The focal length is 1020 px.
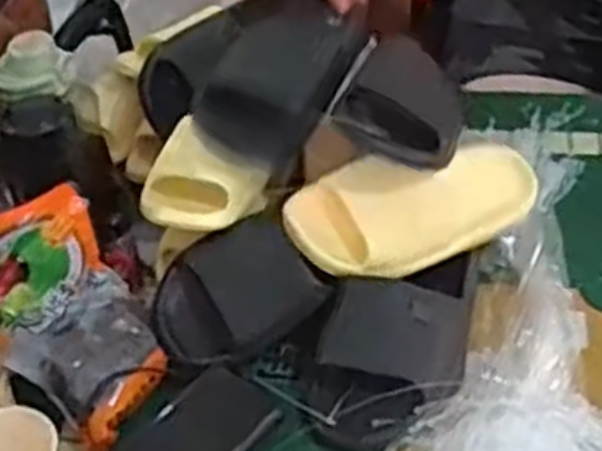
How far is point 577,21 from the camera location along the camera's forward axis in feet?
4.221

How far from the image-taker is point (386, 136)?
2.861 ft

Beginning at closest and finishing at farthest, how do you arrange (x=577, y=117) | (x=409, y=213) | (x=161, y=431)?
(x=161, y=431) < (x=409, y=213) < (x=577, y=117)

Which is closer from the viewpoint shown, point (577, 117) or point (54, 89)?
point (54, 89)

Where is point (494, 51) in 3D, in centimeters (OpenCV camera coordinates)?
(25.1, -22.6, 133.0)

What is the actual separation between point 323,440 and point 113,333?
22.8 cm

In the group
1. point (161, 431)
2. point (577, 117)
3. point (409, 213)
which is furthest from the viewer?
point (577, 117)

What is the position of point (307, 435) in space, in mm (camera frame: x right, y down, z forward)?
(5, 163, 796)

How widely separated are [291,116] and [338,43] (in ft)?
0.263

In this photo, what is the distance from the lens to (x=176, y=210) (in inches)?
34.49

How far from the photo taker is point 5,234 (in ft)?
2.848

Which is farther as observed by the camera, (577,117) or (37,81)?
(577,117)

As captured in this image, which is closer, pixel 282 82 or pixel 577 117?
pixel 282 82

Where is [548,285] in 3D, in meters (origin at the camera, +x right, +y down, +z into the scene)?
(0.219, 0.053, 0.914)

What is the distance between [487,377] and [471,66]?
639 millimetres

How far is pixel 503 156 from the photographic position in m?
0.969

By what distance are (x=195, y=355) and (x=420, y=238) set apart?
224 millimetres

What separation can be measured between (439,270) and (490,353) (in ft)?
0.296

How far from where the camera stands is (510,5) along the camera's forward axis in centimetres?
133.8

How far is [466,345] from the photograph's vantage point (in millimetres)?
888

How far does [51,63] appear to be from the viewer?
927 mm

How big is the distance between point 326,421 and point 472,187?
266mm

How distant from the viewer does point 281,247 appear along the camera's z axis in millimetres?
881
